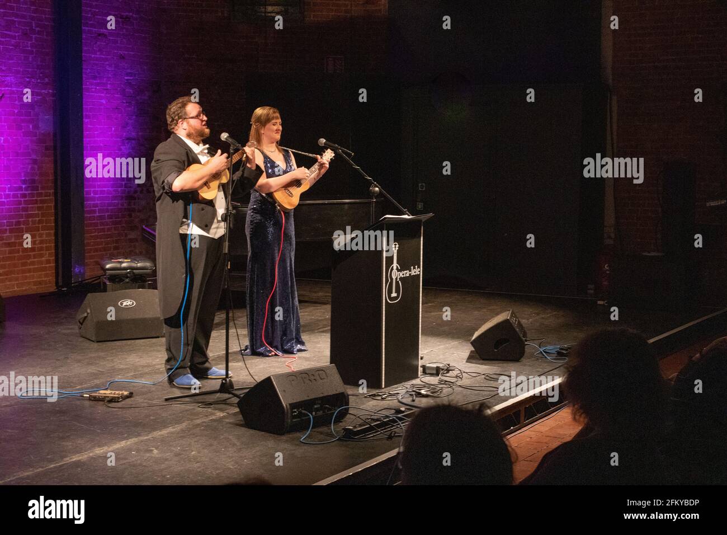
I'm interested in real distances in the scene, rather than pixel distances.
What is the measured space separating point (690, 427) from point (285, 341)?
12.7 feet

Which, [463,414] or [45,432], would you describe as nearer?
[463,414]

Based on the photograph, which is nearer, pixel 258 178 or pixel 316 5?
pixel 258 178

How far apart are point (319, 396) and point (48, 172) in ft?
20.3

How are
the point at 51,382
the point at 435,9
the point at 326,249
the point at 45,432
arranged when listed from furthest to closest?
the point at 435,9 > the point at 326,249 > the point at 51,382 > the point at 45,432

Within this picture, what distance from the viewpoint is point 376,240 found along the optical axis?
5.39 metres

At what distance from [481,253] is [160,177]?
595 centimetres

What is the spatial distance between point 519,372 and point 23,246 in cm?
596

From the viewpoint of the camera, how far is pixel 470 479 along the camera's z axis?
2.03 m

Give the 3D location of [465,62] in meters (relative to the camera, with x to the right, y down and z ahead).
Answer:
(1.25, -2.51, 10.48)

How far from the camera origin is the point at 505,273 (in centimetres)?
1042

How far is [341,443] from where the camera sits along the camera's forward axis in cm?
442

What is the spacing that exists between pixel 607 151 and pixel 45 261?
6.61 meters

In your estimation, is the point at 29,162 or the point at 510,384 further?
the point at 29,162

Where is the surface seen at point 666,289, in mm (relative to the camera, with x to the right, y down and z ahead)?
(3061, 223, 8641)

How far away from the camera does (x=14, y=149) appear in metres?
9.17

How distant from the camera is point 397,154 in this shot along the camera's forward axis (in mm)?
10898

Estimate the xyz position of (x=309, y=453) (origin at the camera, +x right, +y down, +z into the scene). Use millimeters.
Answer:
(-268, 921, 4254)

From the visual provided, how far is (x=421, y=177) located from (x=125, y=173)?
11.9 feet

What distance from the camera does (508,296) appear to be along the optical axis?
9.63 meters

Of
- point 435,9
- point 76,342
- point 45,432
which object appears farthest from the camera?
point 435,9

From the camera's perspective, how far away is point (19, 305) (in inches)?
340

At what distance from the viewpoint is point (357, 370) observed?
5543 mm
